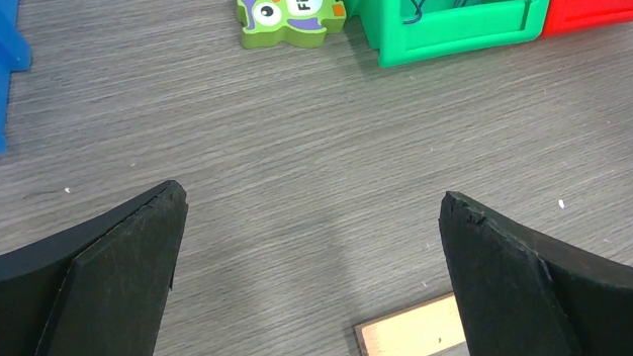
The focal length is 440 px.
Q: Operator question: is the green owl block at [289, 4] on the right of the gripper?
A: No
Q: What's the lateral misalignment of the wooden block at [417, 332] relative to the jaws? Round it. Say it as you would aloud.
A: Right: six centimetres
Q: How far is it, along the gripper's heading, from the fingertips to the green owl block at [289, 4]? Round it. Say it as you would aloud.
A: Seventeen centimetres
